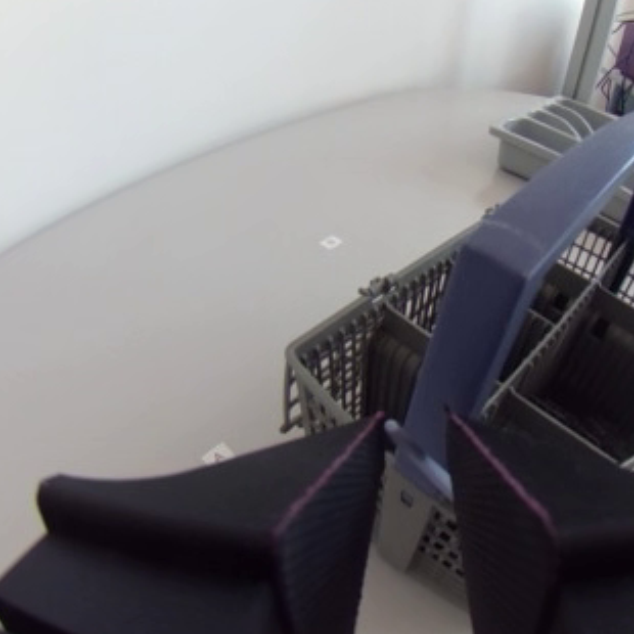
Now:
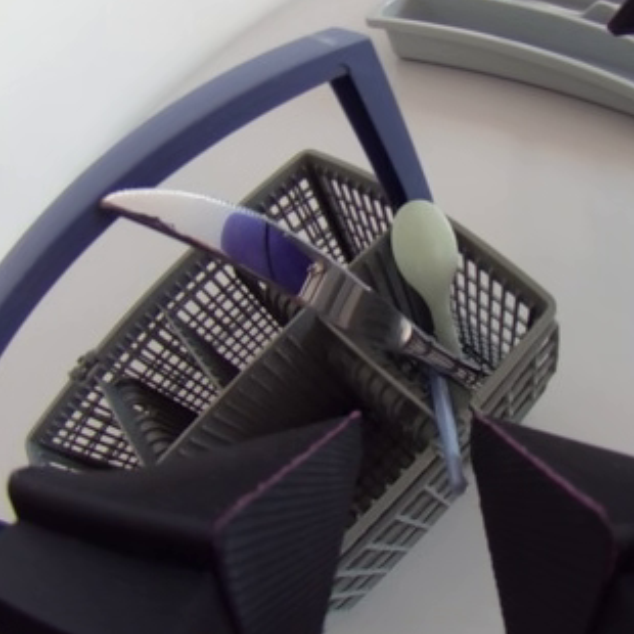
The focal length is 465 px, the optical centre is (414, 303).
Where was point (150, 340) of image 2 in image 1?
[416, 276]
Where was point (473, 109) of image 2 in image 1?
hidden
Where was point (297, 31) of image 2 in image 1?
[403, 121]
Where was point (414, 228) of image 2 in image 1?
out of view
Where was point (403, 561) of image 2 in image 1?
hidden
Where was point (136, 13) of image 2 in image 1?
[282, 41]
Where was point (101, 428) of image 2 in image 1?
[347, 337]
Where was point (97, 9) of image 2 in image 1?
[257, 18]
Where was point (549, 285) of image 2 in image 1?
out of view
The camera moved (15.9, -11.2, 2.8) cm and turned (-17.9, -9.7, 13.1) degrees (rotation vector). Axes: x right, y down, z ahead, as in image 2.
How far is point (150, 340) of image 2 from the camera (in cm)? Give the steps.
Match in image 1: (416, 276)
Lens distortion: too large to triangulate
Depth ≈ 20.1 cm
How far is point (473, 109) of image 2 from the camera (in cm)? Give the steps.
Match in image 1: hidden, so can't triangulate
Depth ≈ 39.2 cm
